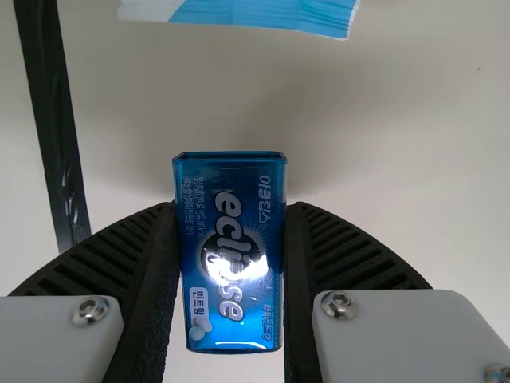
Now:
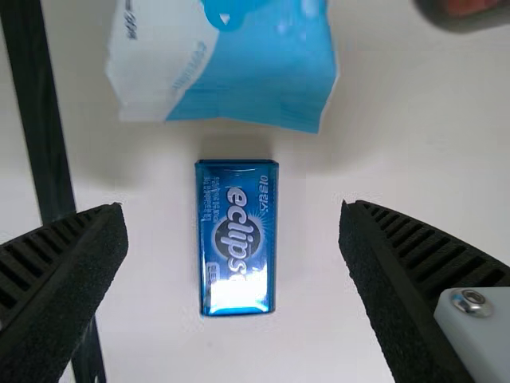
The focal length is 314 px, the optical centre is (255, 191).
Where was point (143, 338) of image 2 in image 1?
hidden
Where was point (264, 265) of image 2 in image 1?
moved
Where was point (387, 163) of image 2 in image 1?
[422, 98]
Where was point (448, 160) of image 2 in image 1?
[495, 98]
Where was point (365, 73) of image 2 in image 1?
out of view
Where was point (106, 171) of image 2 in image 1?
[108, 98]
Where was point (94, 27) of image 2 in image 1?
out of view
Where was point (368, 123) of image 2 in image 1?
[402, 49]
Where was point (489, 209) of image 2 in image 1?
out of view
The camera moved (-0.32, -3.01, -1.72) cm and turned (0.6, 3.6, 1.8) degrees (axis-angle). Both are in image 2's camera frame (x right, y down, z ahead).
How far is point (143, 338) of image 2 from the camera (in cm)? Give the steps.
In image 1: hidden, so can't triangulate
Estimated depth ≈ 18.1 cm
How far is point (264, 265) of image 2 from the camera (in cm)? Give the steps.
In image 1: it moved, so can't triangulate
Estimated depth ≈ 15.5 cm
